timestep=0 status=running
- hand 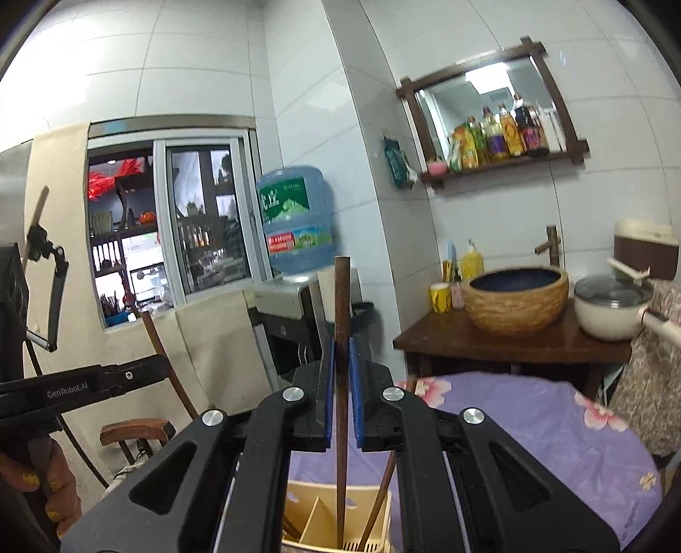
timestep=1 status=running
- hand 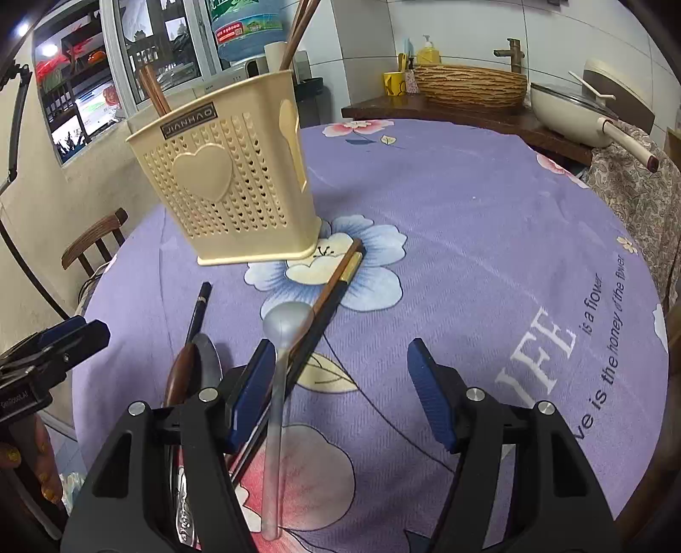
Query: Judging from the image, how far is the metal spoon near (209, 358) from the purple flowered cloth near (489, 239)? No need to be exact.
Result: 24 centimetres
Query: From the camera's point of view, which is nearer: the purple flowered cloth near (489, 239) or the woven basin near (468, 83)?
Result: the purple flowered cloth
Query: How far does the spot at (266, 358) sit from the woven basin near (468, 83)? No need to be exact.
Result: 78 centimetres
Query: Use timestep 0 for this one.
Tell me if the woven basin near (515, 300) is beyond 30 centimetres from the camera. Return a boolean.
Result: true
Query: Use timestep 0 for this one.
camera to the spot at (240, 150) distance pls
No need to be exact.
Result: 106 centimetres
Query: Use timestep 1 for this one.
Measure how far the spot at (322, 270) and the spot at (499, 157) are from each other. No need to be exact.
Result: 33 centimetres
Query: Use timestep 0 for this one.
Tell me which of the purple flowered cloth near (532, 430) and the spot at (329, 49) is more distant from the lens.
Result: the spot at (329, 49)
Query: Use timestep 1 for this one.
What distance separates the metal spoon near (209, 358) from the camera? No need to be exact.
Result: 16 centimetres
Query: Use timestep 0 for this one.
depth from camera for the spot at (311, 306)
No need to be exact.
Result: 85 centimetres
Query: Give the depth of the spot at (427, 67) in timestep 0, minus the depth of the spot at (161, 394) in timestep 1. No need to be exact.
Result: 78 centimetres
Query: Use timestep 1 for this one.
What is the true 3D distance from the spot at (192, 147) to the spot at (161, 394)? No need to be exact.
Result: 19 centimetres
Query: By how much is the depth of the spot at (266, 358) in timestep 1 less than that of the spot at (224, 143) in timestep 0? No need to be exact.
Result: 90 centimetres
